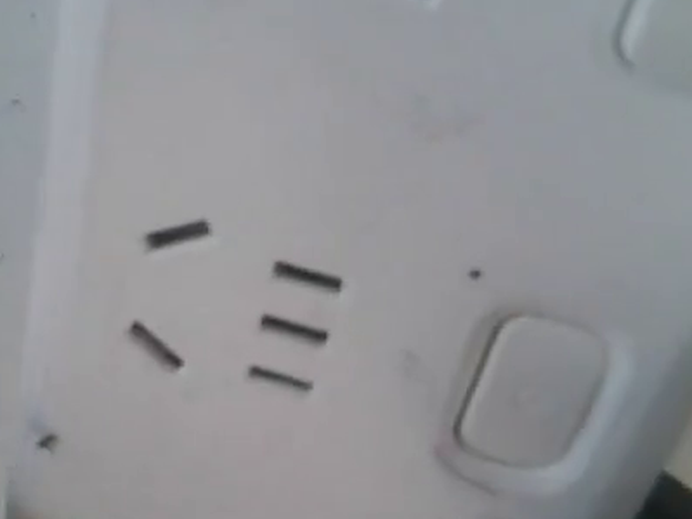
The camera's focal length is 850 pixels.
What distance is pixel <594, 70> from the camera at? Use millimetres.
74 millimetres
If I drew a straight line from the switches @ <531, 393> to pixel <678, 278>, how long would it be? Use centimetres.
1.7 centimetres
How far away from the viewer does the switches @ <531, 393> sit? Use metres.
0.087 metres
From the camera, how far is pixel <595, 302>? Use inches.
3.3 inches
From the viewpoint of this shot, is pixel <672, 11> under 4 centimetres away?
no
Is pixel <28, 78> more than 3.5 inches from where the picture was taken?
yes
